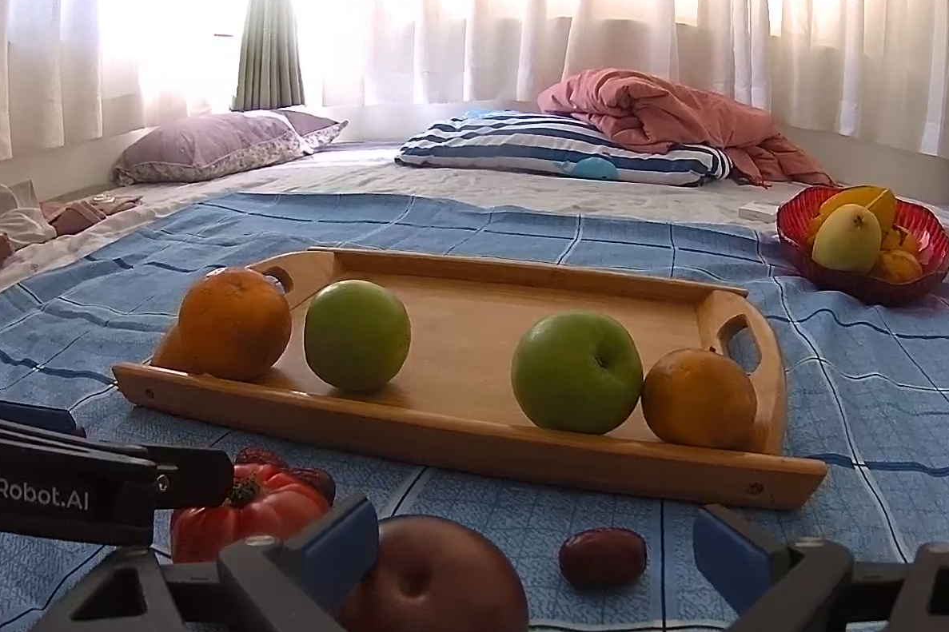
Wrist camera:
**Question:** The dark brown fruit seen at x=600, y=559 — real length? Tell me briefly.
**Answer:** The maximum extent of the dark brown fruit seen at x=600, y=559 is roughly 30 mm.

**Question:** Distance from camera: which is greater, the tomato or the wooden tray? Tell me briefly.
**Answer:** For the tomato versus the wooden tray, the deeper object is the wooden tray.

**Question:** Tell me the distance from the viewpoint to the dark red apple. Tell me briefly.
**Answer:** The dark red apple lies at roughly 147 mm from the camera.

